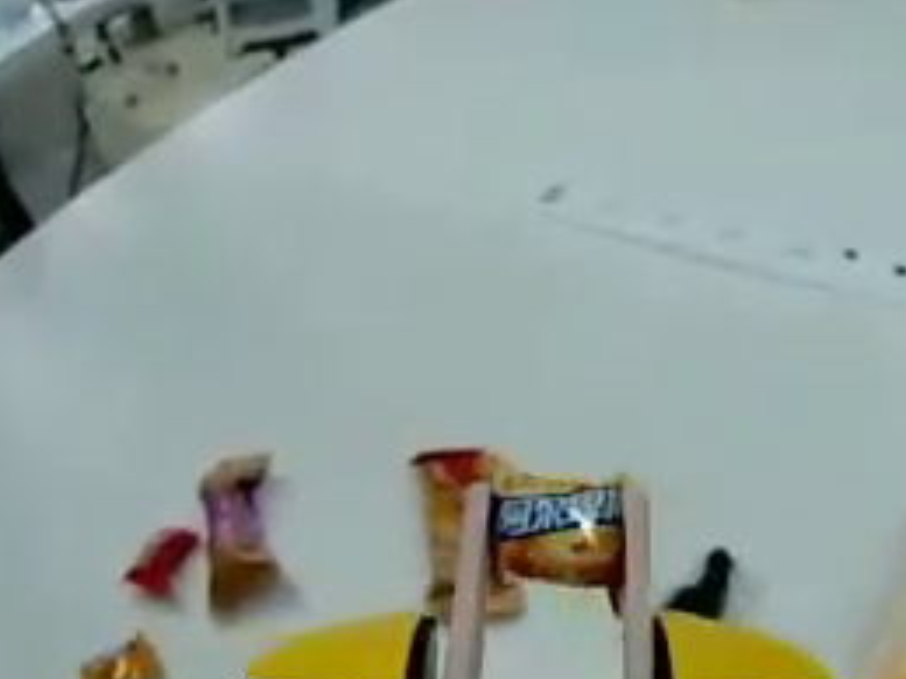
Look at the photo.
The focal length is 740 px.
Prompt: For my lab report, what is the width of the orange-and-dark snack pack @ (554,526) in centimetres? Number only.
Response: 2

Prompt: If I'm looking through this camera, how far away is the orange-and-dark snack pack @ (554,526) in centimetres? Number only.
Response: 12

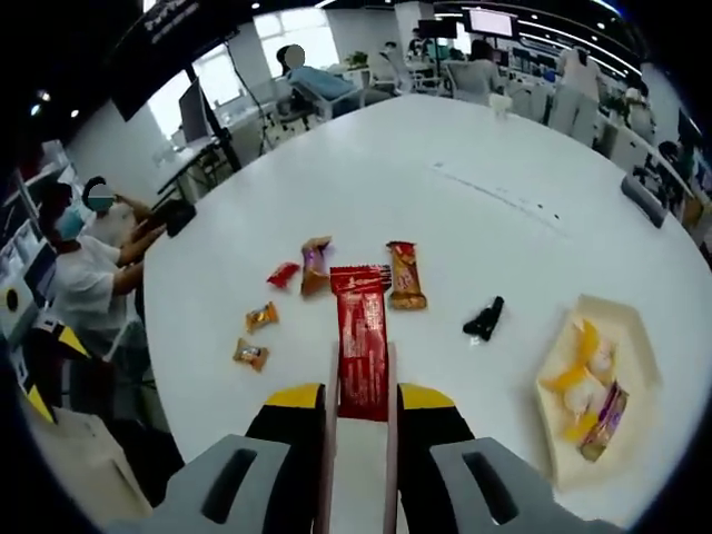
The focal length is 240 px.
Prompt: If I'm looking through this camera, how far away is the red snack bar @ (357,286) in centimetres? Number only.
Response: 14

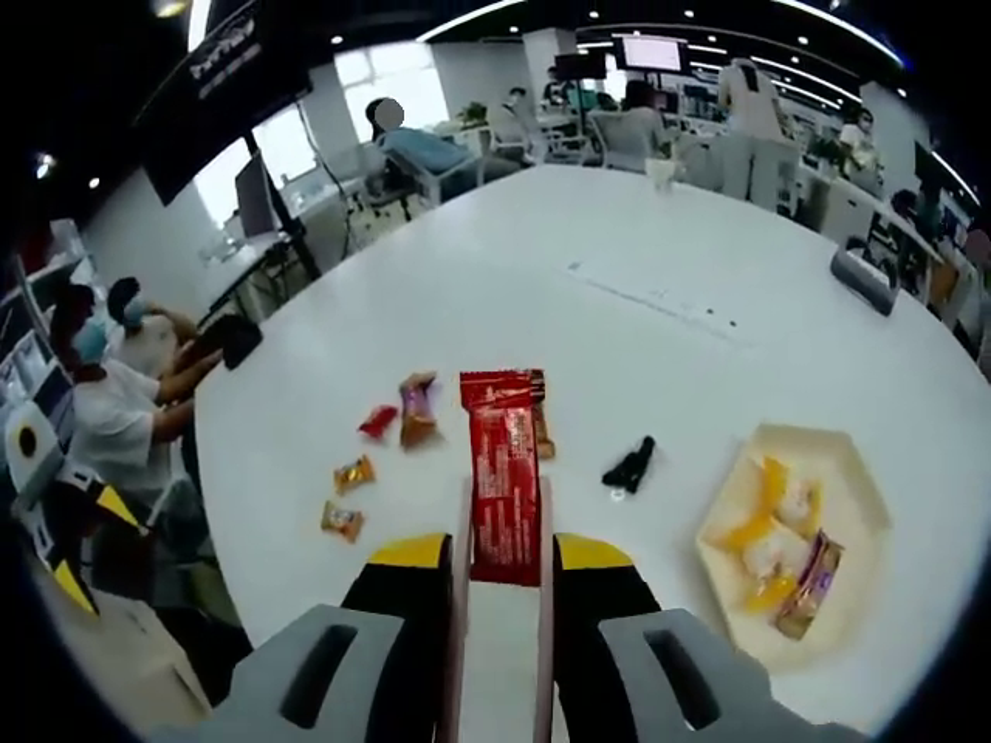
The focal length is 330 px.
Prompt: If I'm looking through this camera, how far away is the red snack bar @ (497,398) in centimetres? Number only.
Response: 14

